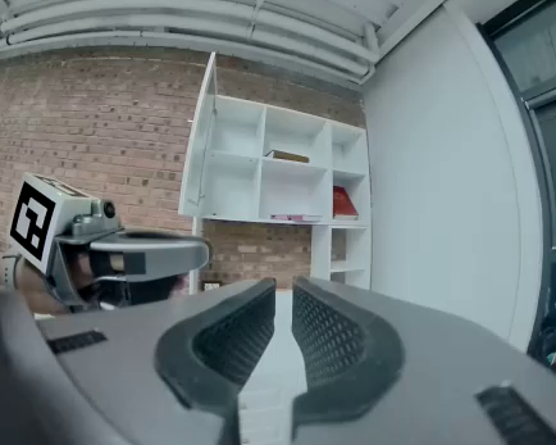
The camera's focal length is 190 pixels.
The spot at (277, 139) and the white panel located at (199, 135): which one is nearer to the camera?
The white panel located at (199, 135)
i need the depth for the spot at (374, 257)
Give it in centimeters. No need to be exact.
143 cm
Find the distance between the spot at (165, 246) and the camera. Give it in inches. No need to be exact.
6 in
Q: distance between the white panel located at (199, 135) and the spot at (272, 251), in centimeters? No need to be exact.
85 cm
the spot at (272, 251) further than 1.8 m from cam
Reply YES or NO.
NO
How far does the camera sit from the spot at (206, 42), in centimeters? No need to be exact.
105 cm
